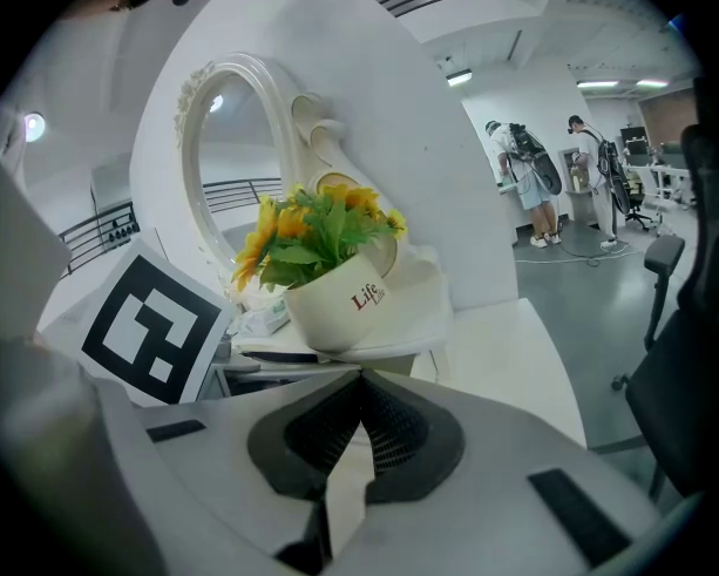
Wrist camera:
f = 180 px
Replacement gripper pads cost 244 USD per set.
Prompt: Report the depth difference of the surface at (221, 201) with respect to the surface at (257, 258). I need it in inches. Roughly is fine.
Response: It's 120 inches farther away.

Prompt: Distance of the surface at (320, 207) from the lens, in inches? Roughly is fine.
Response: 7 inches from the camera.

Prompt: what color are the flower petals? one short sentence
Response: The petals are yellow-orange.

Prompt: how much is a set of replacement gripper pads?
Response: 244 USD per set

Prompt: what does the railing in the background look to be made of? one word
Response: Metal

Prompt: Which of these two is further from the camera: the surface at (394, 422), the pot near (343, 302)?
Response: Looks like the pot near (343, 302).

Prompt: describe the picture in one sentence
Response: A gripper faces a white vanity with an ornate oval mirror and a potted bunch of flowers, with a square black-and-white marker on the left and two people wearing backpack-like gear in the room behind.

